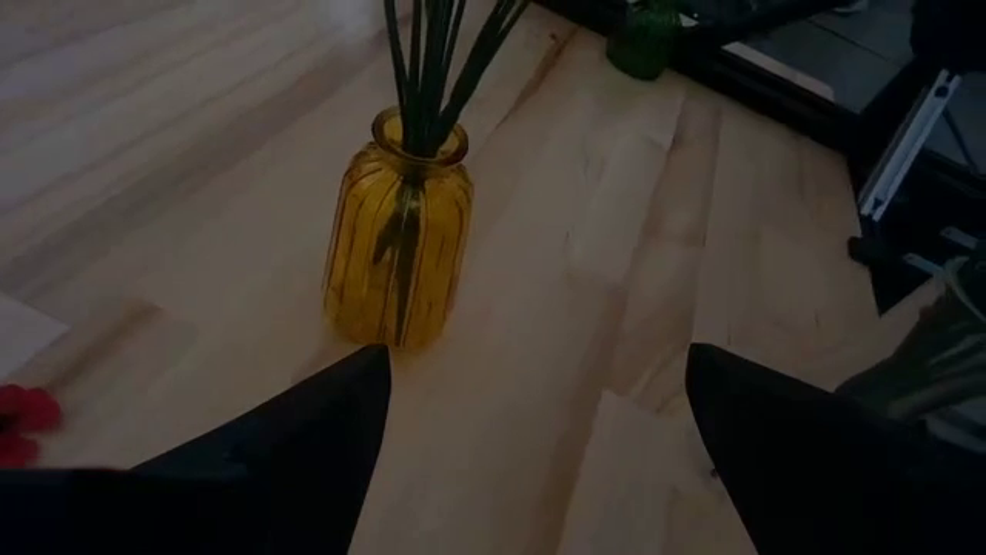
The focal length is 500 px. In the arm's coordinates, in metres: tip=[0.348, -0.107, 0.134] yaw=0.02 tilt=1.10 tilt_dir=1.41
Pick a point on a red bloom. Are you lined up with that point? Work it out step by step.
Red bloom: pixel (28, 406)
Spot straight below the gripper: (410, 533)
Gap right in the image: about -0.154 m
Gap up in the image: about 0.033 m
Image right, in the arm's axes = (cos(yaw), sin(yaw)) = (cos(0.02), sin(0.02)) = (1.000, 0.020)
Image up, in the arm's axes = (-sin(yaw), cos(yaw)) = (-0.020, 1.000)
Move = gap right * image right + gap up * image up = -0.154 * (1.000, 0.020) + 0.033 * (-0.020, 1.000) = (-0.155, 0.030) m
New position = tip + move = (0.348, -0.107) + (-0.155, 0.030) = (0.193, -0.077) m
Length of the move = sqrt((-0.155)^2 + 0.030^2) = 0.158 m
Lined up (within 0.02 m)? 0.158 >= 0.02, so no
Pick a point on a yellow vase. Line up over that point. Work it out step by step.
Yellow vase: pixel (405, 193)
Spot straight below the gripper: (410, 533)
Gap right in the image: about -0.033 m
Gap up in the image: about 0.101 m
Image right, in the arm's axes = (cos(yaw), sin(yaw)) = (cos(0.02), sin(0.02)) = (1.000, 0.020)
Image up, in the arm's axes = (-sin(yaw), cos(yaw)) = (-0.020, 1.000)
Move = gap right * image right + gap up * image up = -0.033 * (1.000, 0.020) + 0.101 * (-0.020, 1.000) = (-0.035, 0.100) m
New position = tip + move = (0.348, -0.107) + (-0.035, 0.100) = (0.313, -0.007) m
Length of the move = sqrt((-0.035)^2 + 0.100^2) = 0.106 m
Lined up before the move (within 0.02 m)? 0.106 >= 0.02, so no
